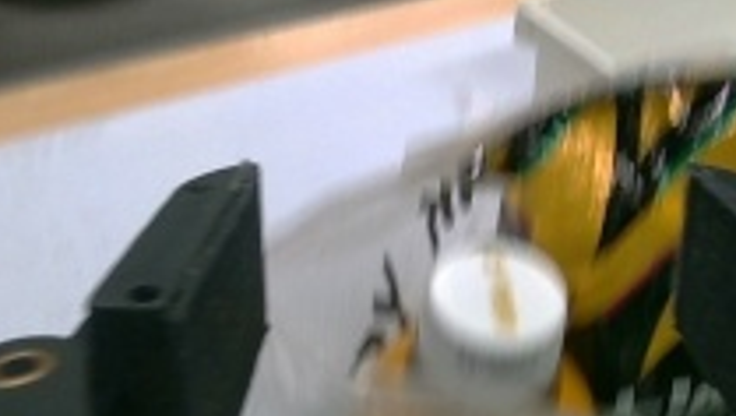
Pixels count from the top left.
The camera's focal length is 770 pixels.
- how far between the cap at column 491, row 304 and point column 501, row 364
- 0.012 meters
- Need to know if the cap at column 491, row 304 is further from the camera than point column 417, row 100.
(A) No
(B) Yes
- (A)
- How far away does point column 1, row 100 sit from the point where this was shot?
(A) 1.354 meters
(B) 2.191 meters
(C) 0.517 meters
(D) 0.836 meters
- (C)
- Looking at this photo, what's the depth of point column 603, row 199?
(A) 0.113 meters
(B) 0.169 meters
- (B)
- how far apart point column 44, row 308 and point column 1, row 100
(A) 0.455 meters
(B) 0.211 meters
- (B)
- what is distance of point column 68, row 118 to the camera
(A) 0.738 meters
(B) 0.507 meters
- (B)
- What's the camera depth reading for point column 508, row 396?
(A) 0.165 meters
(B) 0.102 meters
- (A)
